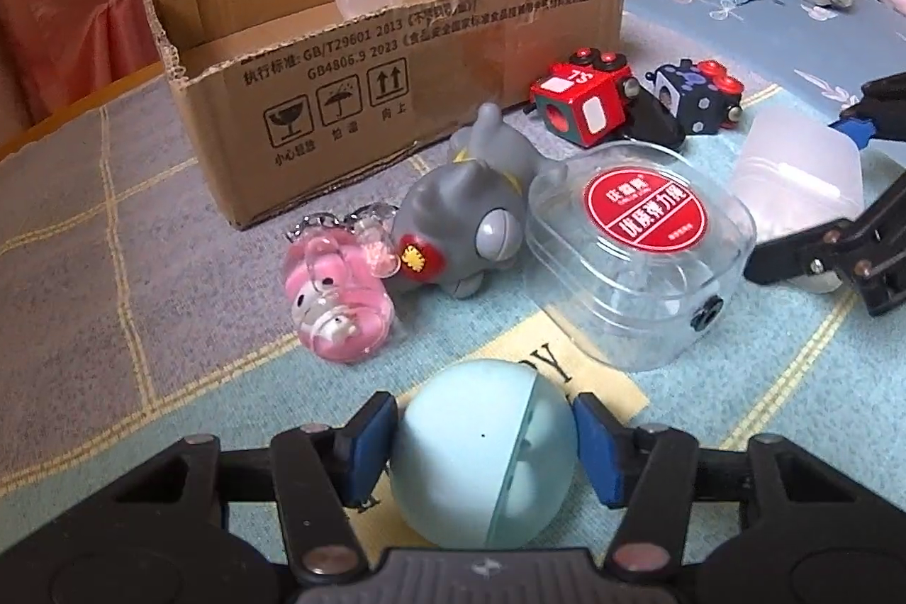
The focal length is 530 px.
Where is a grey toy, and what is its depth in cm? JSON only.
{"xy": [458, 223], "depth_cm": 16.4}
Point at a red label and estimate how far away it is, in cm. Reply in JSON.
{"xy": [647, 210], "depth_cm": 17.3}
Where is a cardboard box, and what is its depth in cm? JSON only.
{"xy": [297, 102], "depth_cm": 19.8}
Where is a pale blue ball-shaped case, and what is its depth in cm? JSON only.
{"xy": [485, 444], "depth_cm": 12.7}
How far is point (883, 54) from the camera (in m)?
0.725
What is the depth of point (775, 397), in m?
0.167
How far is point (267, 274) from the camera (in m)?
0.205
